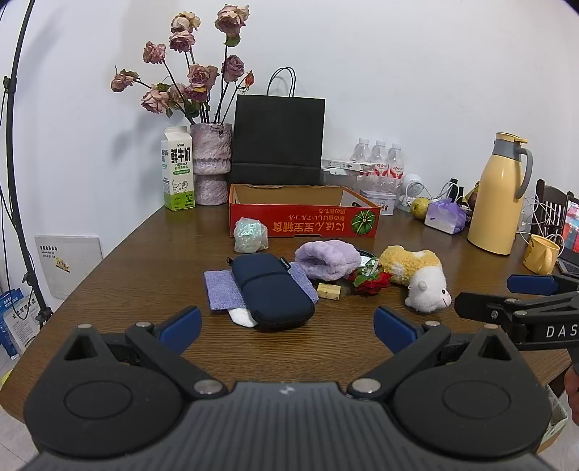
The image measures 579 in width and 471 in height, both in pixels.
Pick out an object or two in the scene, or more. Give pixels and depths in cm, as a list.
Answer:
- brown wooden table [145, 261]: 42.1 cm
- yellow-and-white plush sheep [421, 277]: 33.6 cm
- dark navy zippered fabric pouch [271, 290]: 30.9 cm
- small tan wooden block [329, 291]: 35.8 cm
- open red cardboard box [304, 219]: 54.7 cm
- lilac woven cloth [221, 292]: 32.6 cm

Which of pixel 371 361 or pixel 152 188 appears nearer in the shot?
pixel 371 361

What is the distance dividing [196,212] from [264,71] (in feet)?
1.598

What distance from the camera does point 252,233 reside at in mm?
456

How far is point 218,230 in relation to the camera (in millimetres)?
575

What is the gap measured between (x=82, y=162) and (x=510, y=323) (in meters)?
1.154

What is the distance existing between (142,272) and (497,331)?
444 millimetres

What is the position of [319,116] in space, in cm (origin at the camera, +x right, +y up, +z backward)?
(8.7, 34.5, -68.7)

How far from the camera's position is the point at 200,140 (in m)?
0.678

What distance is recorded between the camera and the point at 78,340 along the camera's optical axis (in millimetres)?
69

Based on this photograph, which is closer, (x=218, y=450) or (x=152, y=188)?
(x=218, y=450)

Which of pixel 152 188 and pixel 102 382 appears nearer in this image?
pixel 102 382

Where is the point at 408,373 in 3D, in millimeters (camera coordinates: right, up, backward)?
(33, -37, -63)

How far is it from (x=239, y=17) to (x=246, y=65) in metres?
0.303

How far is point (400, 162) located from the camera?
2.736 ft

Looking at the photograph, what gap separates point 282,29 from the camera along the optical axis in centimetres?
67.0

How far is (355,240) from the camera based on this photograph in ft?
1.886

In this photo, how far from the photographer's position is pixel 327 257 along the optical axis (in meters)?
0.354
